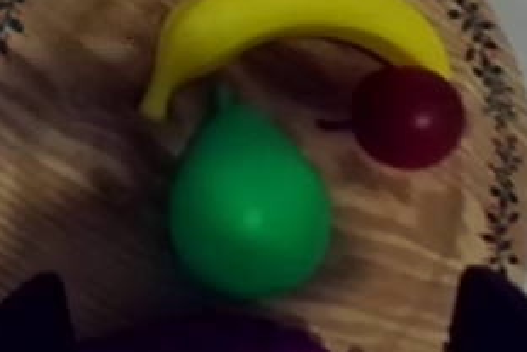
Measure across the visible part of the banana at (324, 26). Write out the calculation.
Physical size ≈ 11.9 cm
Edges: (157, 50), (420, 13)
Apparent size = √((420 - 157)² + (50 - 13)²) = 266 px
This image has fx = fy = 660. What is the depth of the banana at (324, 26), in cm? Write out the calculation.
Depth = focal length × physical size / apparent size = 660 × 11.9 / 266 = 29.5 cm
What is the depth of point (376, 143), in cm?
29.3
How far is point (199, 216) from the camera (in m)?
0.24
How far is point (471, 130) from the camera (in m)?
0.33
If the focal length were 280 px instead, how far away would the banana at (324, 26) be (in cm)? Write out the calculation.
Depth = focal length × physical size / apparent size = 280 × 11.9 / 266 = 12.5 cm
